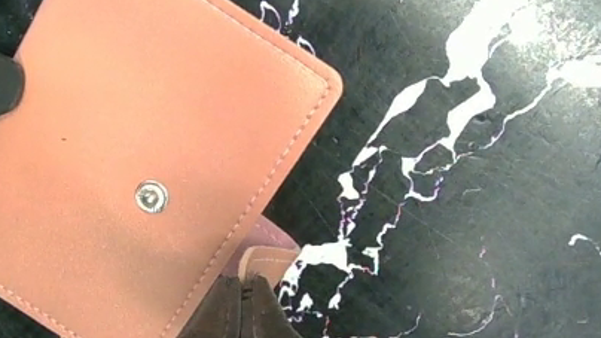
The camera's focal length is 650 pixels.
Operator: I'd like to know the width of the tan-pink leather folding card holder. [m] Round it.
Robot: 0.08
